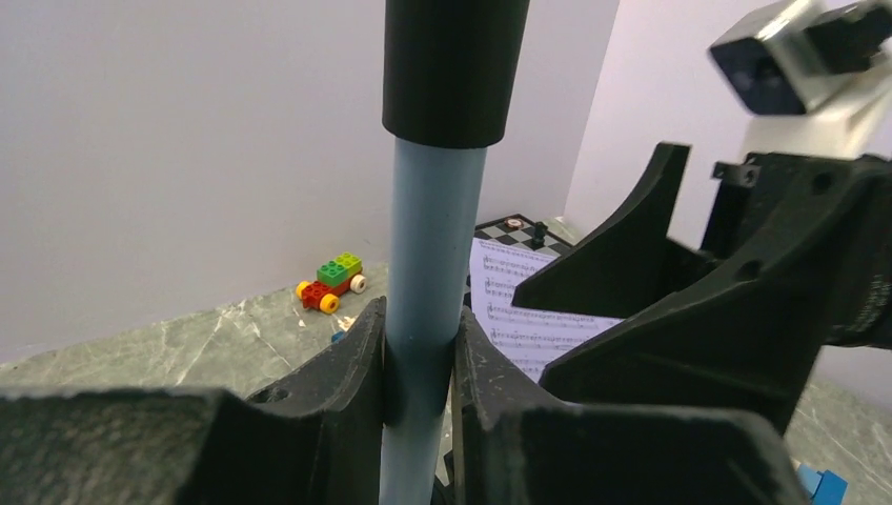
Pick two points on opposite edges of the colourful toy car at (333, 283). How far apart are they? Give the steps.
Physical size ≈ 10.5 cm
Edges: (304, 305), (361, 264)
Size in the image = √((361 - 304)² + (305 - 264)²) = 70 px
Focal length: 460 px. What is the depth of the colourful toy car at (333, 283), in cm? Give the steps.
Depth = focal length × physical size / size in the image = 460 × 10.5 / 70 = 69.0 cm
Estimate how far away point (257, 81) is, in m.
0.538
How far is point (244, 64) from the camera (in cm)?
52.0
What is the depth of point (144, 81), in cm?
47.6
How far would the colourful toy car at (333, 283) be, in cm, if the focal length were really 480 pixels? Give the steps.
Depth = focal length × physical size / size in the image = 480 × 10.5 / 70 = 72.0 cm
